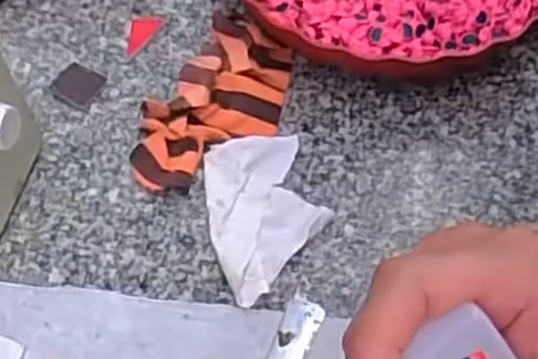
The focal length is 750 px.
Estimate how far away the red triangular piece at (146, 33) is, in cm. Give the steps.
Endpoints: (160, 17), (127, 55)
Actual size ≈ 3.6 cm
Apparent size = √((160 - 127)² + (55 - 17)²) = 50 px
Distance from the camera = focal length · actual size / apparent size = 750 · 3.6 / 50 = 54.0 cm
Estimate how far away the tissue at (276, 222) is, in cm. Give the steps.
Endpoints: (208, 151), (269, 292)
Actual size ≈ 9.3 cm
Apparent size = √((269 - 208)² + (292 - 151)²) = 154 px
Distance from the camera = focal length · actual size / apparent size = 750 · 9.3 / 154 = 45.3 cm
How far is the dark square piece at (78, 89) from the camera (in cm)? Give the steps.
Endpoints: (55, 77), (98, 97)
Actual size ≈ 3.2 cm
Apparent size = √((98 - 55)² + (97 - 77)²) = 47 px
Distance from the camera = focal length · actual size / apparent size = 750 · 3.2 / 47 = 51.1 cm
